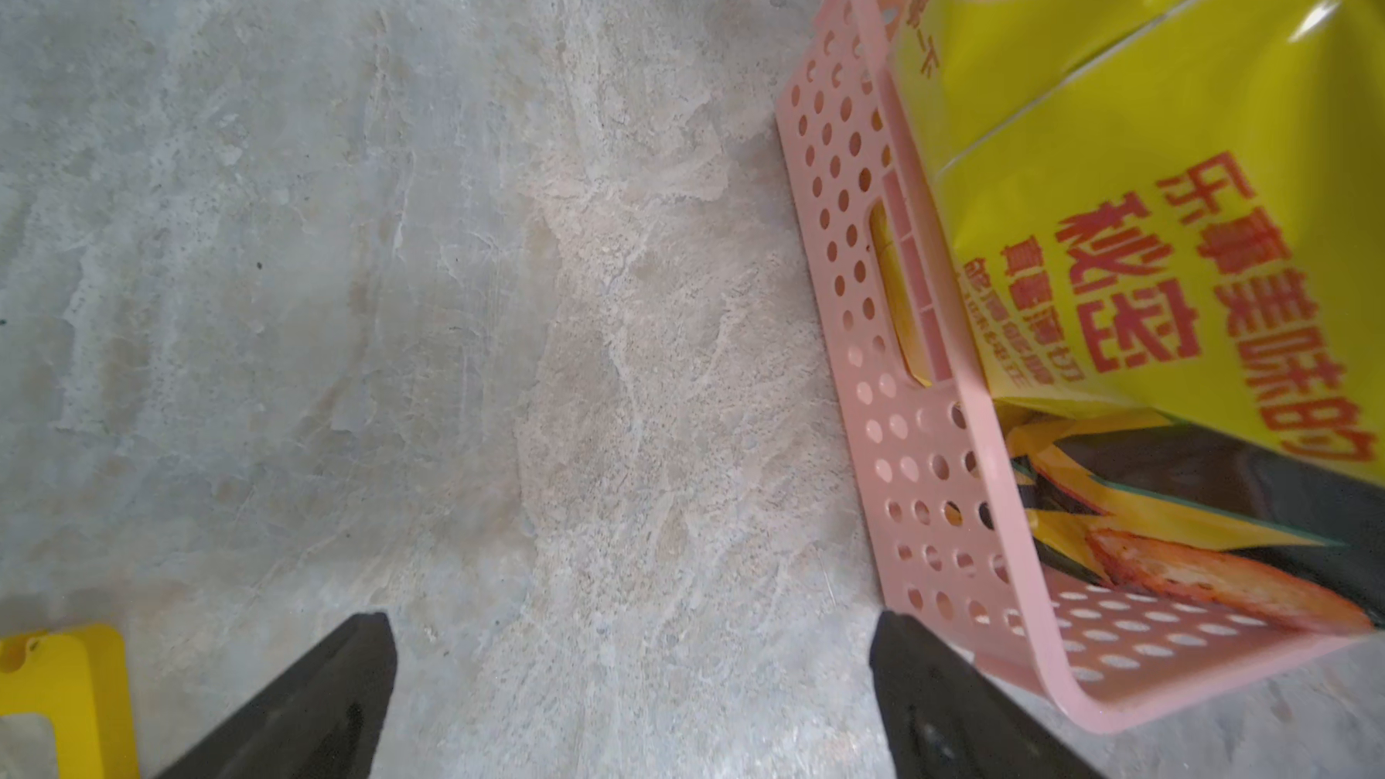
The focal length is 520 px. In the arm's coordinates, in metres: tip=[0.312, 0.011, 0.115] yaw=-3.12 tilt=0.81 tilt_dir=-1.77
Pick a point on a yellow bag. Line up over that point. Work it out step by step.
Yellow bag: at (1147, 68)
Going straight down, the gripper lands at: (571, 572)
Offset right in the picture ≈ 0.100 m
Offset up in the picture ≈ 0.101 m
Picture right, in the arm's axes = (cos(yaw), sin(yaw)) = (cos(-3.12), sin(-3.12)) = (-1.000, -0.022)
Picture up, in the arm's axes = (-sin(yaw), cos(yaw)) = (0.022, -1.000)
Move = offset right * picture right + offset up * picture up = 0.100 * (-1.000, -0.022) + 0.101 * (0.022, -1.000) = (-0.098, -0.103) m
Target = tip + move = (0.312, 0.011) + (-0.098, -0.103) = (0.214, -0.092) m
Distance to move = sqrt((-0.098)^2 + (-0.103)^2) = 0.142 m
Lined up before the move (within 0.02 m)? 0.142 >= 0.02, so no
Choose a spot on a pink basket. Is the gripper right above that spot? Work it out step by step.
Pink basket: at (1121, 654)
Going straight down, the gripper lands at: (571, 572)
Offset right in the picture ≈ 0.168 m
Offset up in the picture ≈ -0.021 m
Picture right, in the arm's axes = (cos(yaw), sin(yaw)) = (cos(-3.12), sin(-3.12)) = (-1.000, -0.022)
Picture up, in the arm's axes = (-sin(yaw), cos(yaw)) = (0.022, -1.000)
Move = offset right * picture right + offset up * picture up = 0.168 * (-1.000, -0.022) + (-0.021) * (0.022, -1.000) = (-0.168, 0.017) m
Target = tip + move = (0.312, 0.011) + (-0.168, 0.017) = (0.144, 0.028) m
Distance to move = sqrt((-0.168)^2 + 0.017^2) = 0.169 m
Lined up (within 0.02 m)? 0.169 >= 0.02, so no
